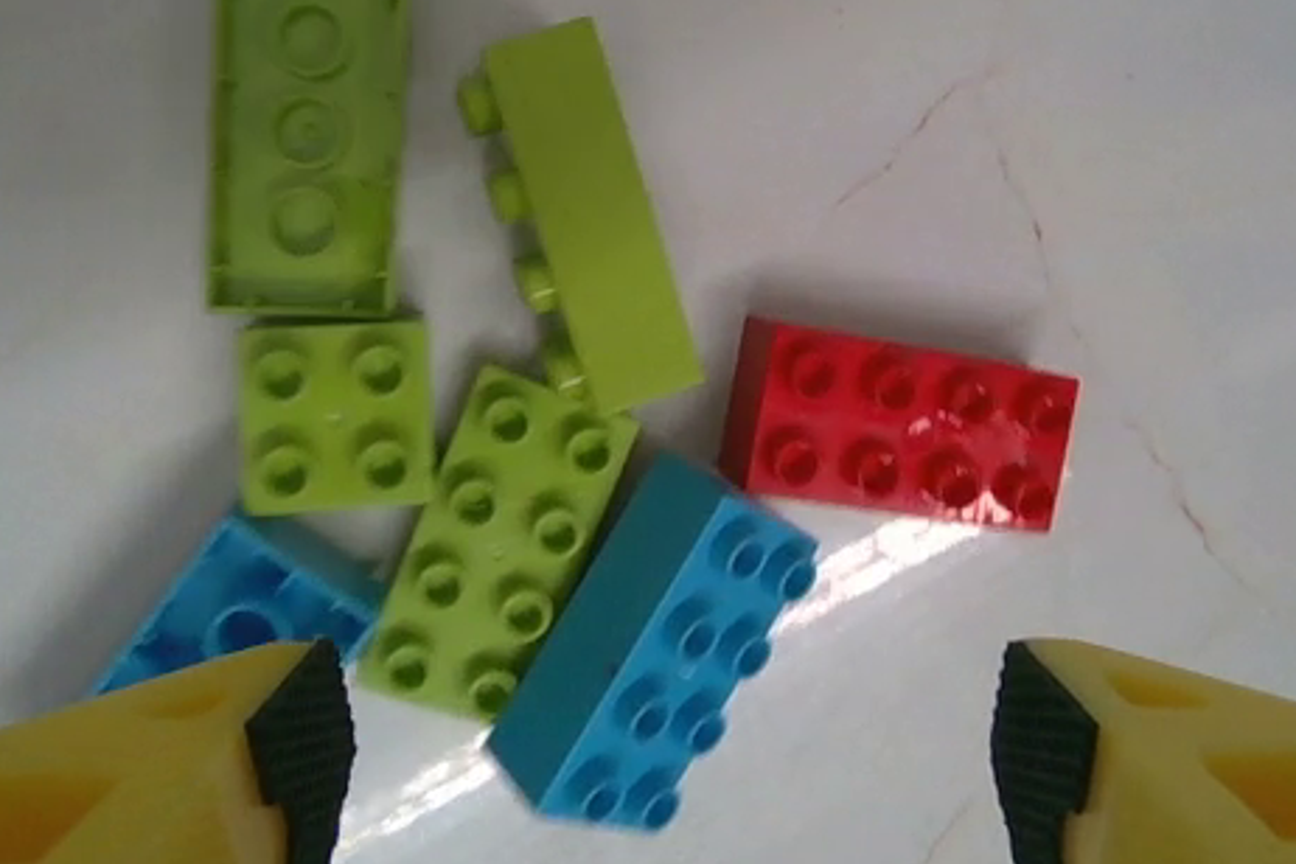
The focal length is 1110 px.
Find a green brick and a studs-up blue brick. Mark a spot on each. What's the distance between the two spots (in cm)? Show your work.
Green brick: at (500, 540), depth: about 20.1 cm
Studs-up blue brick: at (621, 699), depth: about 18.9 cm
Difference in the image plane: about 3.3 cm
Depth difference = 20.1 - 18.9 = 1.2 cm
Distance = sqrt(difference in the image plane^2 + depth difference^2) = sqrt(3.3^2 + 1.2^2) = 3.5 cm
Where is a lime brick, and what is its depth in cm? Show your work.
Pixel: (545, 91)
Edge pixels: (519, 40), (633, 404)
Apparent size = sqrt((633 - 519)^2 + (404 - 40)^2) = 381 px
True size: about 6.2 cm
Depth = focal length * true size / apparent size = 1110 * 6.2 / 381 = 18.1 cm
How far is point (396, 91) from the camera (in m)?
0.194
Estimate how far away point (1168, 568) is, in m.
0.243
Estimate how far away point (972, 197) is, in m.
0.227
